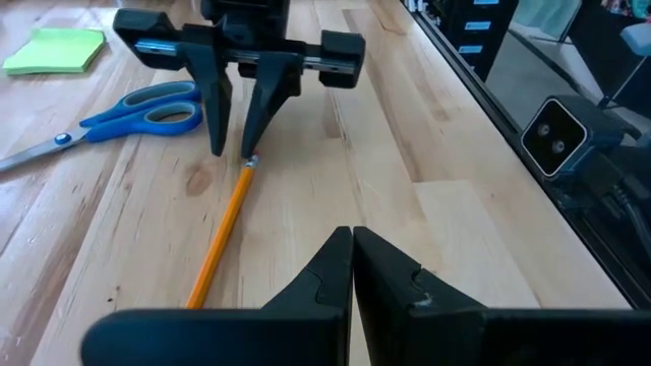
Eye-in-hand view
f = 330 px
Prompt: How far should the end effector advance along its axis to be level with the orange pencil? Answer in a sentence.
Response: Depth-wise, along the approach, the orange pencil lies in front of the fingers by 0.067 m.

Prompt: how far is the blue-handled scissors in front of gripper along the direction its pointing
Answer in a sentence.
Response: The approach depth from the fingertips to the blue-handled scissors is about 0.199 m.

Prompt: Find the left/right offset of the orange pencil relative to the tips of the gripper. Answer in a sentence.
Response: Relative to the jaws, the side-to-side position of the orange pencil is 0.079 m left.

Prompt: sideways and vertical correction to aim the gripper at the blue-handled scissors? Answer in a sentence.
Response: The lateral and vertical move bringing the gripper in line with the blue-handled scissors is 0.157 m left and 0.027 m up.

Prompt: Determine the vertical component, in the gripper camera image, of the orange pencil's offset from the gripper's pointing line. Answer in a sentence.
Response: For the arm to point straight at the orange pencil, its up/down shift in the gripper's own frame is 0.055 m down.

